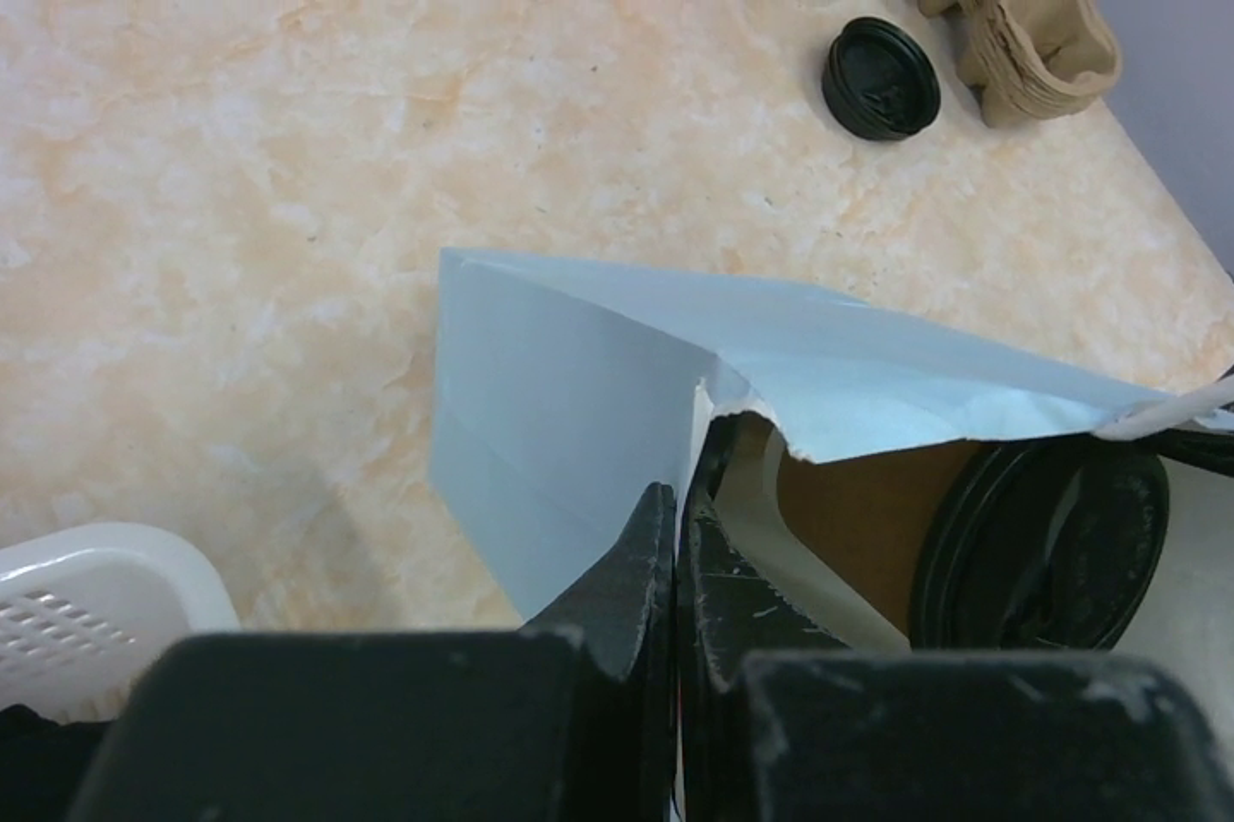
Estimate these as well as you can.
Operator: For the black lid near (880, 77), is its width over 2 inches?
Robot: yes
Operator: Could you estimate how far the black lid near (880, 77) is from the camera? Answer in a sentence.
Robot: The camera sees the black lid near (880, 77) at a depth of 21.6 inches.
